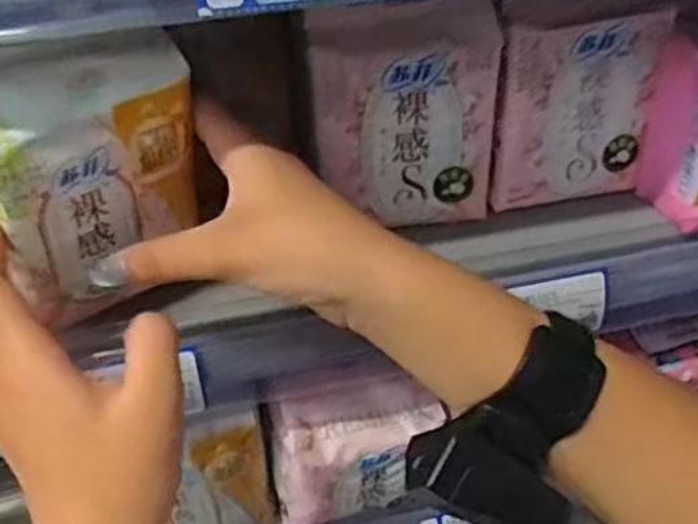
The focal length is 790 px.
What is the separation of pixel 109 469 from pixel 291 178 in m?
0.132

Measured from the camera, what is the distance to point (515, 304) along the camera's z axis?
0.325 m

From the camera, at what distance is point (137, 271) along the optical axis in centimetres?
31.6

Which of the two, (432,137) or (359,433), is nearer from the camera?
(432,137)

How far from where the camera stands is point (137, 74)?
1.033 feet

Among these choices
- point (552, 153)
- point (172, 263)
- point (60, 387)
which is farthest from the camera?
point (552, 153)

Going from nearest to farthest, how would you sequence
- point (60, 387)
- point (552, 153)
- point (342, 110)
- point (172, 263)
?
point (60, 387) < point (172, 263) < point (342, 110) < point (552, 153)

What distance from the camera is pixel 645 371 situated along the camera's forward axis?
33.6 centimetres

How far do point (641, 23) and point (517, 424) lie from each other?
0.739ft

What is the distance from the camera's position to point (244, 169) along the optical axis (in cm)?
32.4

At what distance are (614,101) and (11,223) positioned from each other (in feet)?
1.009

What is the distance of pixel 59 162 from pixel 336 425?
225mm

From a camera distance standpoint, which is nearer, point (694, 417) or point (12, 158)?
point (12, 158)

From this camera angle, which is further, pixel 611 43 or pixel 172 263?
pixel 611 43

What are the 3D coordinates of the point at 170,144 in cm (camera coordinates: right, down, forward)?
(-7.5, -4.9, 33.6)

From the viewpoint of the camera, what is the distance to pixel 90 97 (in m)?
0.307

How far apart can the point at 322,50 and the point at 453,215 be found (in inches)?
4.77

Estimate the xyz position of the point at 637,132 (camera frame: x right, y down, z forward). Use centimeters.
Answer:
(16.1, -7.2, 44.1)

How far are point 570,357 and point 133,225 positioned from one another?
19.3 centimetres

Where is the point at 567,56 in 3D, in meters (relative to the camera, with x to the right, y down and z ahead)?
(0.112, -0.104, 0.407)

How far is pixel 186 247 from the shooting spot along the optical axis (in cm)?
31.4

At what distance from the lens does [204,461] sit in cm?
44.2

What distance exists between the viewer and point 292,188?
32.0 centimetres
